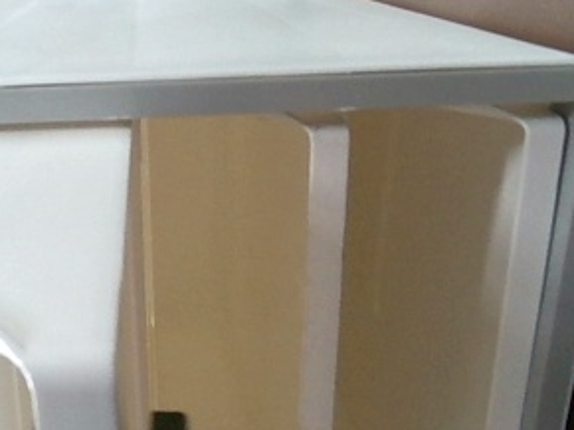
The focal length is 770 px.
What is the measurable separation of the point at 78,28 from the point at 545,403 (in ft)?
0.78

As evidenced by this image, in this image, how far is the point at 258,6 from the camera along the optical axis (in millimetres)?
401

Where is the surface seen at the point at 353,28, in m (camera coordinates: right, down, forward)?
(0.026, -0.075, 0.316)

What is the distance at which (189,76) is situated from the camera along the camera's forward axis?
223 mm

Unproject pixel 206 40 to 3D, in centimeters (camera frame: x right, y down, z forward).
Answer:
(-3.0, -6.5, 28.5)

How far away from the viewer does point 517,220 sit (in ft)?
0.88

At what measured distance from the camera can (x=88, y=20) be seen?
353mm

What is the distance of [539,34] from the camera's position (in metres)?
0.31

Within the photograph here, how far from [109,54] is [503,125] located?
0.14m

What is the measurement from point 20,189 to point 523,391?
19.3 cm

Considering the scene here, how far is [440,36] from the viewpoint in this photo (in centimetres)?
29.5

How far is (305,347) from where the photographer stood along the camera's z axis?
0.873 feet

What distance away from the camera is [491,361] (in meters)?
0.29

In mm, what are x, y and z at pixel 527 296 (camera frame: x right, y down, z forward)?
(79, 27, 275)

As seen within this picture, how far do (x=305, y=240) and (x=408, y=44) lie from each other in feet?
0.26

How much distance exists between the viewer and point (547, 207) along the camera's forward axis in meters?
0.26
